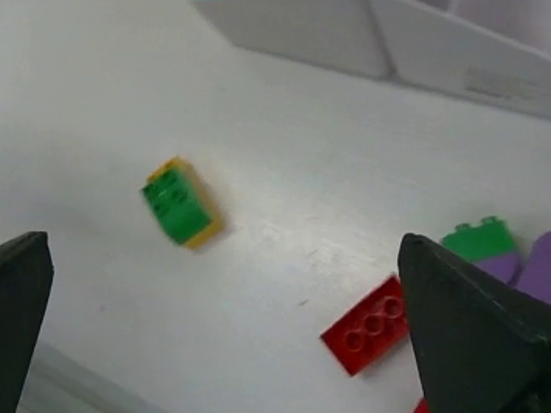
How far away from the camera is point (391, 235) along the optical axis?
1.355ft

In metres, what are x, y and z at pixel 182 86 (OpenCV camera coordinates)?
(-0.077, -0.099, 0.492)

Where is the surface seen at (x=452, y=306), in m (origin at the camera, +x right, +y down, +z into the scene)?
(0.032, 0.018, 0.114)

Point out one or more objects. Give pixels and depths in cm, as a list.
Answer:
- green-and-yellow brick (182, 201): 42.6 cm
- red brick (371, 326): 38.7 cm

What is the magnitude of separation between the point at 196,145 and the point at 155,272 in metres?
0.103

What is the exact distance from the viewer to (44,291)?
0.145m

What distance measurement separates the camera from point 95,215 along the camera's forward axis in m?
0.493

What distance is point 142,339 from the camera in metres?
0.455

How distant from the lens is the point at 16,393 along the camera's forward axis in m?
0.129

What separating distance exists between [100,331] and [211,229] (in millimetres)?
121

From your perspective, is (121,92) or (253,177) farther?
(121,92)

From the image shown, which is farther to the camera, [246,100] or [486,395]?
[246,100]

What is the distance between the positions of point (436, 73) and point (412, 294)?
281mm

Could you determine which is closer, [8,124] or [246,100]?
[246,100]

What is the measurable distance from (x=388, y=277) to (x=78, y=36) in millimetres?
357

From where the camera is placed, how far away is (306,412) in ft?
1.333

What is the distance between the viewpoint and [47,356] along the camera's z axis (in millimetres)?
482

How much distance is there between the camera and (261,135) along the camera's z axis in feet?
1.508
